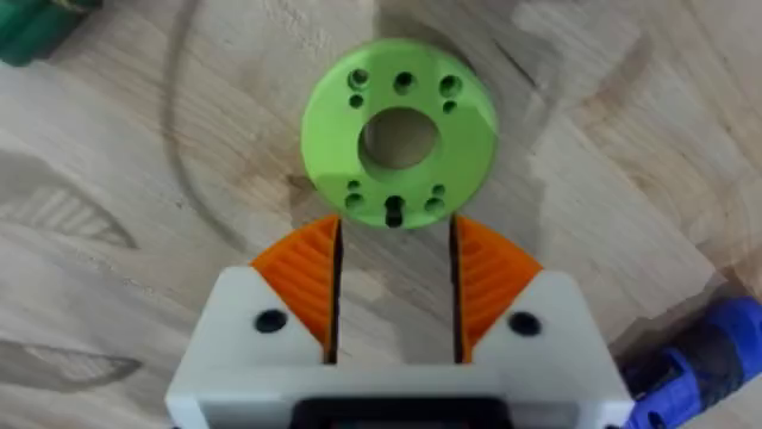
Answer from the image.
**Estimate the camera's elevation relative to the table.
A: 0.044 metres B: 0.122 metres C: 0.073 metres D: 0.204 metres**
D

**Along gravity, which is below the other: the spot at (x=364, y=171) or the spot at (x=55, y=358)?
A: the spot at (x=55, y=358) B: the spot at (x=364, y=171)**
A

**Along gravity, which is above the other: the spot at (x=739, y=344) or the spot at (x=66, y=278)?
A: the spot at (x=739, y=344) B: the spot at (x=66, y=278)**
A

